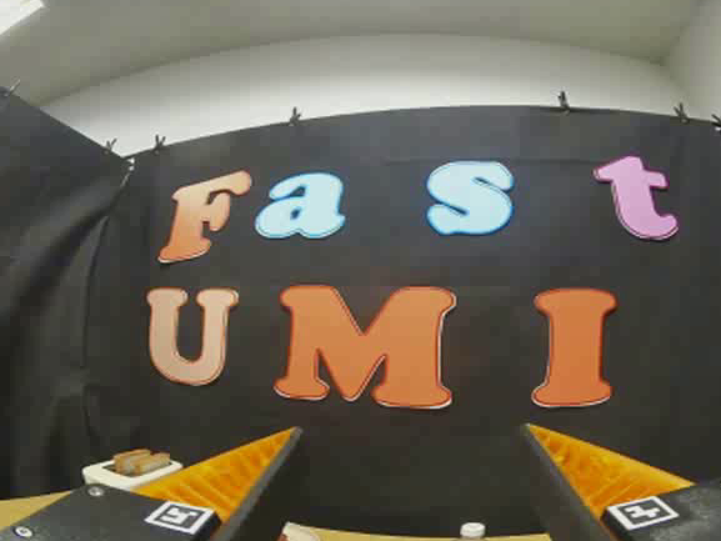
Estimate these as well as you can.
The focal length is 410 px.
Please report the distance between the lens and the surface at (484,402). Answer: 58.0 centimeters.
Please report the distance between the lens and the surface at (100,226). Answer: 87.5 centimeters.
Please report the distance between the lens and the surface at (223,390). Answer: 70.2 centimeters.
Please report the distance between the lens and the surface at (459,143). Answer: 71.8 centimeters.
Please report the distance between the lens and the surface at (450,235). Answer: 67.0 centimeters.
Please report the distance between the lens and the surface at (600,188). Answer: 62.9 centimeters.
